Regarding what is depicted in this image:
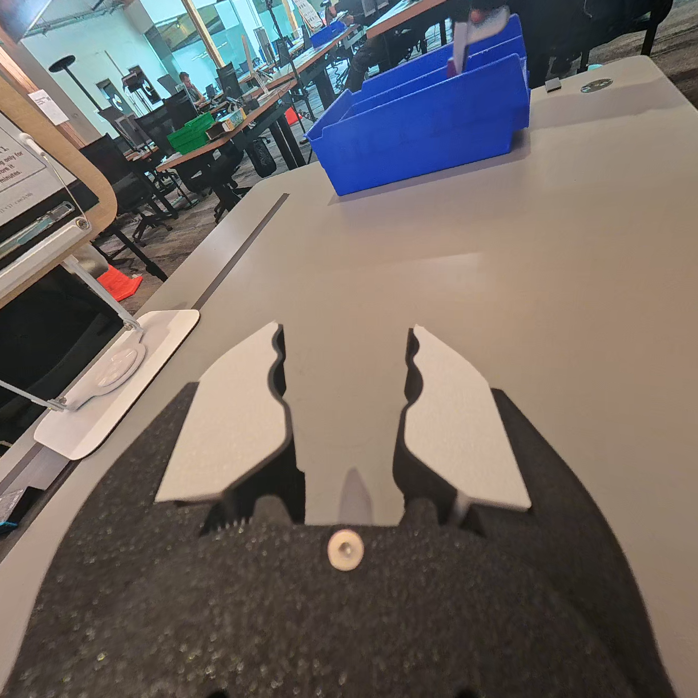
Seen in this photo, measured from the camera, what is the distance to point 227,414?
0.260ft

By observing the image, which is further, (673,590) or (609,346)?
(609,346)

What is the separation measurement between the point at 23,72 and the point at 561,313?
745.4 centimetres

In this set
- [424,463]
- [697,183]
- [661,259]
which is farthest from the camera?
[697,183]

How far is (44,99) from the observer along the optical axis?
13.763ft

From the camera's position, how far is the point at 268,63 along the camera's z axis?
3.368 metres

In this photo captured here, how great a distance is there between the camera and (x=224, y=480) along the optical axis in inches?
2.50

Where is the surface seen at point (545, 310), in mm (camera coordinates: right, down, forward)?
(150, -29, 224)

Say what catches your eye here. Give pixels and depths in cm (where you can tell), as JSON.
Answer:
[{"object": "round insert", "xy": [596, 86], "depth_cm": 41.3}, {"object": "purple cube", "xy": [452, 68]}, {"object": "small dark block", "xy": [553, 84], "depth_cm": 46.2}, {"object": "grey table", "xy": [491, 264], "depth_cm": 27.5}]

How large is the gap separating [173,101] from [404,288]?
405.5 cm

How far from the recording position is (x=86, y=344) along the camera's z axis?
0.983 metres

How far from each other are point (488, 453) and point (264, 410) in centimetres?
5.8

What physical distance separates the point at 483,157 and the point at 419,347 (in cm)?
42.0

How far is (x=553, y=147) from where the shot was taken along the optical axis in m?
0.357

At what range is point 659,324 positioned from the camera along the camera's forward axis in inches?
7.37

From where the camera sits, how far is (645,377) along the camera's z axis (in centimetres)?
17.2

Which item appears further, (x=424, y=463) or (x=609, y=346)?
(x=609, y=346)

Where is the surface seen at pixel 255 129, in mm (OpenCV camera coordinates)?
(-697, -1640, 2188)
